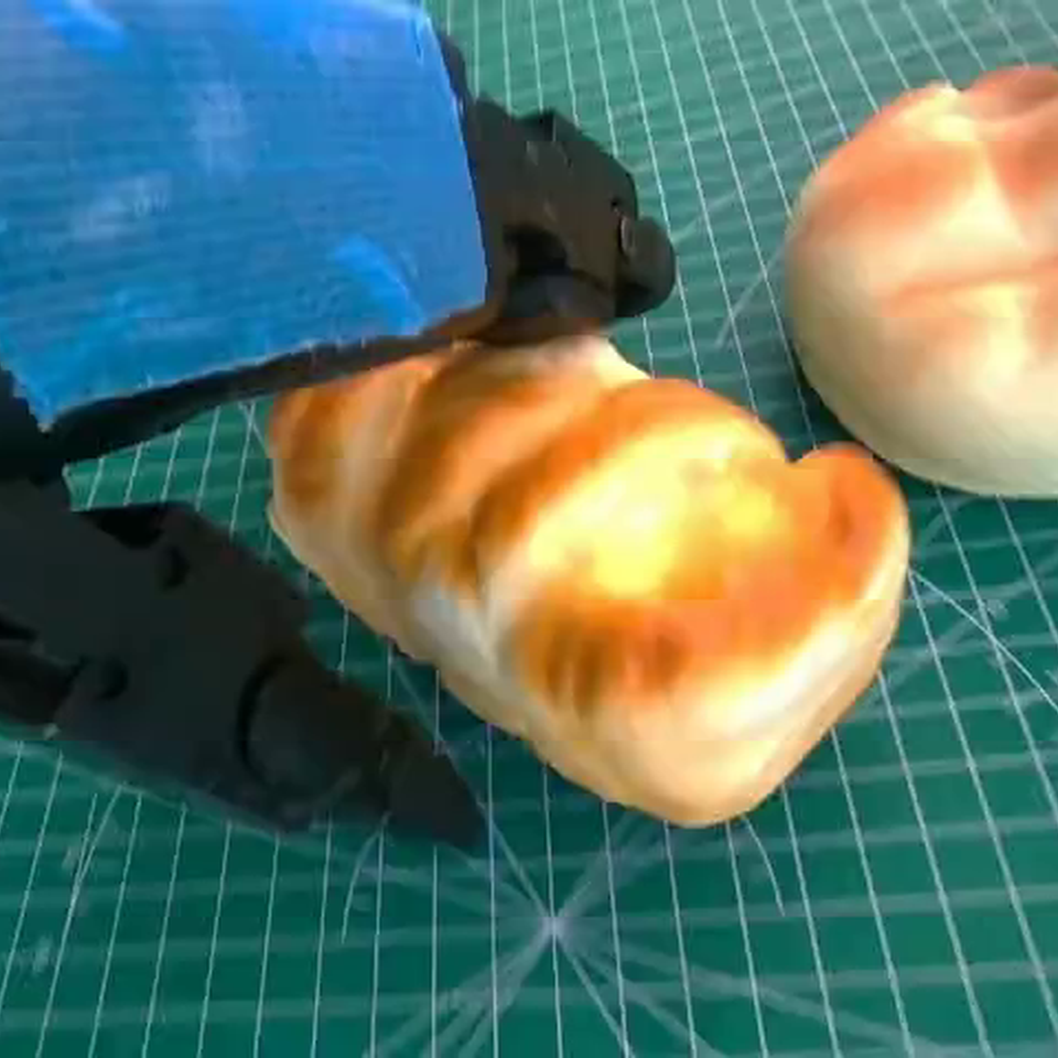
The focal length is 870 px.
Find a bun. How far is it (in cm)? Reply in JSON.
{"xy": [1001, 276], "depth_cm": 13.4}
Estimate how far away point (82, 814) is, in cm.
16.2
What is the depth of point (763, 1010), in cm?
12.1
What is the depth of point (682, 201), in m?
0.217
